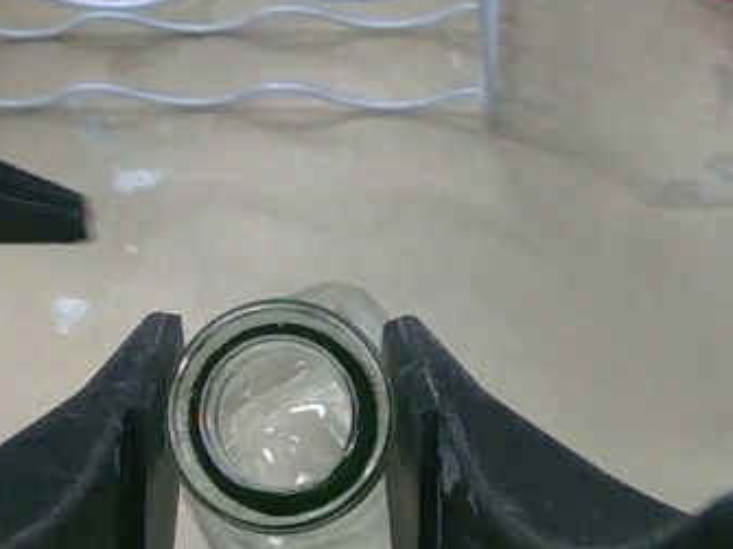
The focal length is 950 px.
lens-to-point (x=583, y=445) distance: 0.395 meters
lens-to-point (x=567, y=31) distance: 0.439 meters
lens-to-point (x=569, y=246) distance: 0.415 meters
